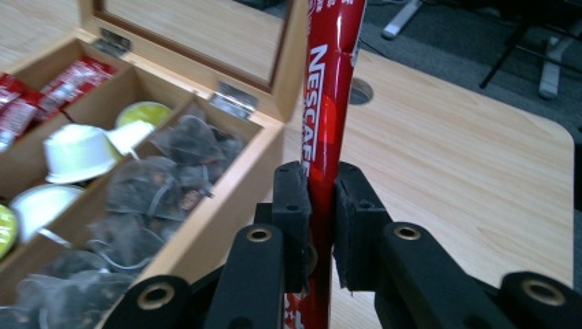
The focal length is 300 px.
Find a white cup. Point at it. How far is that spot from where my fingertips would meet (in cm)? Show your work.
Where the fingertips would meet: pixel (314, 181), depth ≈ 11.2 cm
White cup: pixel (81, 155), depth ≈ 21.0 cm
Forward = object depth − fingertip depth = 21.0 − 11.2 = 9.8 cm
Right of the fingertips ≈ -15.7 cm
Down from the fingertips ≈ -1.3 cm
Distance = √(forward² + right² + down²) = √(9.8² + (-15.7)² + (-1.3)²) = 18.6 cm
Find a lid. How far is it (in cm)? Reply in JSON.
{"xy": [217, 40], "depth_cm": 40.3}
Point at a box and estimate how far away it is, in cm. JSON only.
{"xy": [229, 69], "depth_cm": 23.8}
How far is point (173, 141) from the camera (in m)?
0.213
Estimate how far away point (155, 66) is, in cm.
25.7
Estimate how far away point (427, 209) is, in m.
0.280
